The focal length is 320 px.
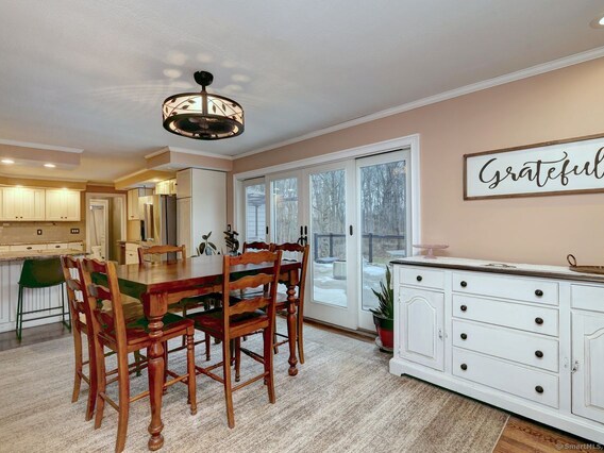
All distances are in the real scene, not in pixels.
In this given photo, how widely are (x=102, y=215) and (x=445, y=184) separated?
8683 millimetres

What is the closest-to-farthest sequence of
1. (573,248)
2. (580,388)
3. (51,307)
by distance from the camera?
(580,388)
(573,248)
(51,307)

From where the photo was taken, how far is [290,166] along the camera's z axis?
4303 millimetres

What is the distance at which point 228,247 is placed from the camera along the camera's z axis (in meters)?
5.24

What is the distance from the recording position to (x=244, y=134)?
13.4ft

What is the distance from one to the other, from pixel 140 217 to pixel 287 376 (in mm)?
5128

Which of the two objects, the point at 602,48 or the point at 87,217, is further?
the point at 87,217

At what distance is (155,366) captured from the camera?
1.79 meters

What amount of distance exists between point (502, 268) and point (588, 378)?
0.72 metres

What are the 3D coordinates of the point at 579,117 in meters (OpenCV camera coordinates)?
(1.94, -0.76, 2.18)

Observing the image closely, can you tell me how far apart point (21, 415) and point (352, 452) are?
2167 millimetres

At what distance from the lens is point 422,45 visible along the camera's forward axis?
2062 mm

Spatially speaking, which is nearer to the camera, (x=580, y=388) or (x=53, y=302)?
(x=580, y=388)

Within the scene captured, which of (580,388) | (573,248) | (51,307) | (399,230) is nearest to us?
(580,388)

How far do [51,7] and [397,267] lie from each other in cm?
276

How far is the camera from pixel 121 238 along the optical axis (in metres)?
7.95

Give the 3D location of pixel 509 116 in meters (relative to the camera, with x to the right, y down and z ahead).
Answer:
(1.65, -0.87, 2.48)

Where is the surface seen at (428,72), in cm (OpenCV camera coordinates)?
(98, -120, 245)

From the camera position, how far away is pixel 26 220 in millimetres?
6753

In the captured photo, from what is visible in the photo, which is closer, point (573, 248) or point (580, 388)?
point (580, 388)

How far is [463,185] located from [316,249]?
77.4 inches

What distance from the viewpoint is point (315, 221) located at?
4096 mm

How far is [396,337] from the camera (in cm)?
266
